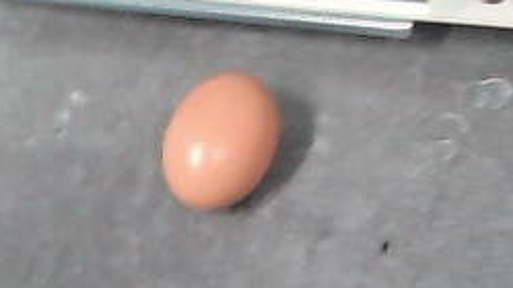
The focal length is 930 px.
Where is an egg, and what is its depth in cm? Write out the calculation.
Pixel: (223, 132)
Edges: (222, 75), (222, 206)
Size in pixels = 206 - 75 = 131 px
True size ≈ 5.4 cm
Depth = focal length * true size / size in pixels = 930 * 5.4 / 131 = 38.3 cm
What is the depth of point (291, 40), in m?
0.41
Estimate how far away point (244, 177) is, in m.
0.36
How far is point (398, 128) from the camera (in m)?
0.37
